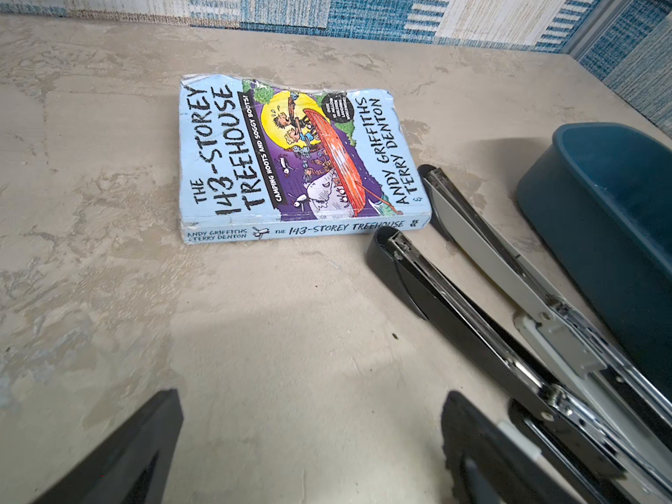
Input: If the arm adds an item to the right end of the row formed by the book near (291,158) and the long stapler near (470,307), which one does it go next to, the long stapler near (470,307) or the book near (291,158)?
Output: the long stapler
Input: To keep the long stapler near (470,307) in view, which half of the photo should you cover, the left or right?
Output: left
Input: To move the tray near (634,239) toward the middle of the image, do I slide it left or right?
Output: left
